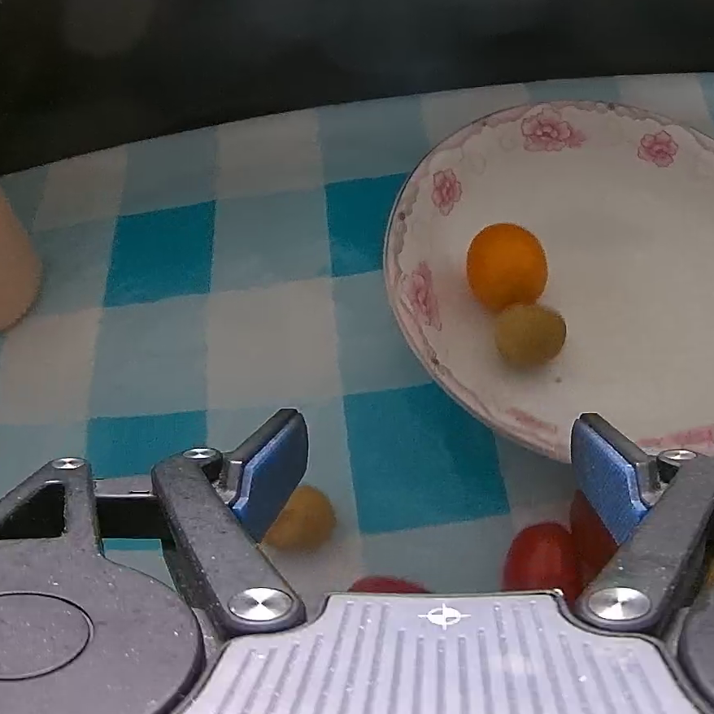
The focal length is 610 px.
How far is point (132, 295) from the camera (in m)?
0.258
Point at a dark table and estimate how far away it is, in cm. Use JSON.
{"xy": [411, 4], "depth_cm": 27.2}
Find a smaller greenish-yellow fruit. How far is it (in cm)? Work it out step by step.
Position in the image: (530, 335)
Endpoints: (495, 341), (567, 331)
Apparent span = sqrt((567 - 495)**2 + (341 - 331)**2) = 73 px
Actual span ~ 2.8 cm
Depth = focal length * actual span / apparent span = 610 * 2.8 / 73 = 23.4 cm
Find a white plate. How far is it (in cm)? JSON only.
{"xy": [689, 255], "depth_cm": 26.5}
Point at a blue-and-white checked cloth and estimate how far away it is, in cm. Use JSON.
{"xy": [151, 255], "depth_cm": 27.1}
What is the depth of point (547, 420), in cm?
21.3
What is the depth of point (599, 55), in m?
0.319
